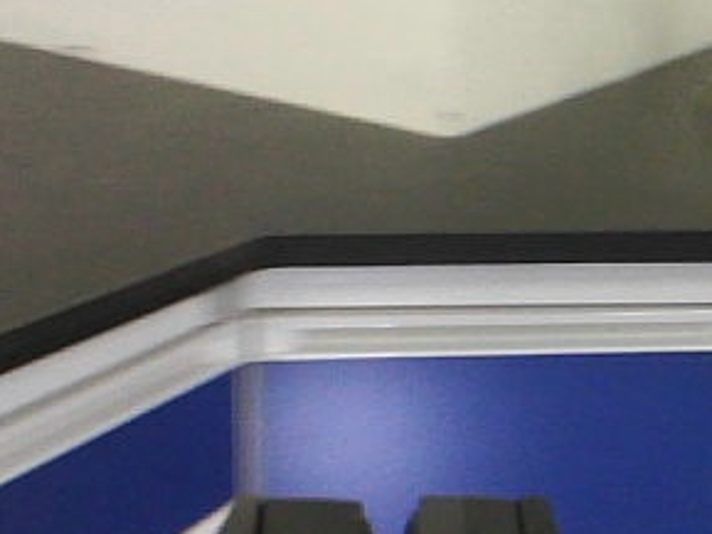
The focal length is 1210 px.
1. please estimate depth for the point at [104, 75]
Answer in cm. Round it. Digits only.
123
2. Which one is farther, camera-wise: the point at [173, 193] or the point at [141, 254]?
point at [173, 193]
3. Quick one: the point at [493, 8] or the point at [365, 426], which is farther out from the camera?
point at [493, 8]
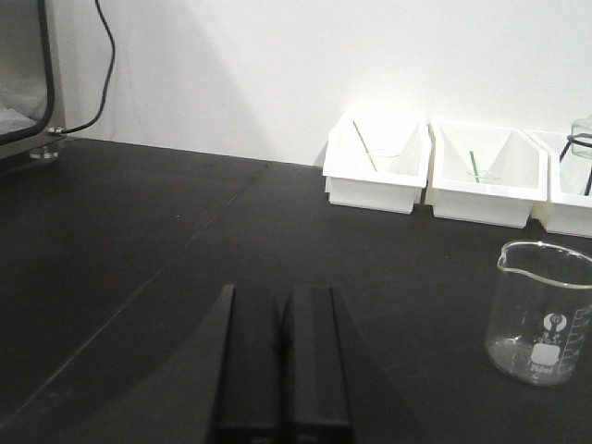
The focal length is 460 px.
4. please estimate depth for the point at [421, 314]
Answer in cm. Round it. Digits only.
46
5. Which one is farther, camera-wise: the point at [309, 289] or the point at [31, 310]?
point at [31, 310]
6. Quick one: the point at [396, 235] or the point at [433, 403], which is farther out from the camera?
point at [396, 235]
